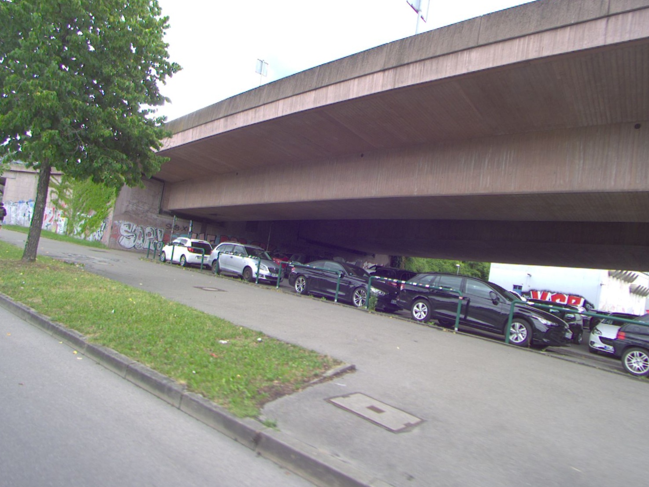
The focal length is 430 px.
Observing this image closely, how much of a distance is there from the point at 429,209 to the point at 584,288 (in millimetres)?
33879

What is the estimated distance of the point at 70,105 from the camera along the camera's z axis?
9.69m

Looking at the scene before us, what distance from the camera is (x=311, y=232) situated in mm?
39859

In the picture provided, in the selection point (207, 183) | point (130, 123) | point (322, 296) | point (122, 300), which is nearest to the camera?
point (122, 300)

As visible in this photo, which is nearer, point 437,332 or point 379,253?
point 437,332

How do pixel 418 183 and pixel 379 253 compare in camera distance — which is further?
pixel 379 253

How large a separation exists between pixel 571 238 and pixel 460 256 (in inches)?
506

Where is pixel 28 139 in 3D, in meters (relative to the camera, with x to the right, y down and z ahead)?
(-7.21, -2.42, 10.94)

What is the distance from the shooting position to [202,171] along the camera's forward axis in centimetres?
2792

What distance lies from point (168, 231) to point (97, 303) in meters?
27.3

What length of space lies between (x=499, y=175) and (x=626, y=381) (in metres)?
8.93

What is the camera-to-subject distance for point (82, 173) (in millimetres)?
10775

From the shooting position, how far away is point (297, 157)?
21.6m

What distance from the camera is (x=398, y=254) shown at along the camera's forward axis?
141 ft

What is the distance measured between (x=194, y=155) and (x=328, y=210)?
827 cm

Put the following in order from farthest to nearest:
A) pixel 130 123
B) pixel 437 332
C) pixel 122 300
pixel 130 123 > pixel 437 332 > pixel 122 300

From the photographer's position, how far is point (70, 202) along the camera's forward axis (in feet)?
124

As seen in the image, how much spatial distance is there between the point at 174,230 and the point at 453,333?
1090 inches

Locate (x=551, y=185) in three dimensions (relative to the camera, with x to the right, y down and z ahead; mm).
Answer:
(7286, -1775, 13744)

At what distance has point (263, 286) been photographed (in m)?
16.1

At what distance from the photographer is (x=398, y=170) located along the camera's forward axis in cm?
1771

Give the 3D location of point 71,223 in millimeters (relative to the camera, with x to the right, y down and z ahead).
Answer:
(-21071, -1576, 37131)

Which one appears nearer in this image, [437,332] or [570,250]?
[437,332]
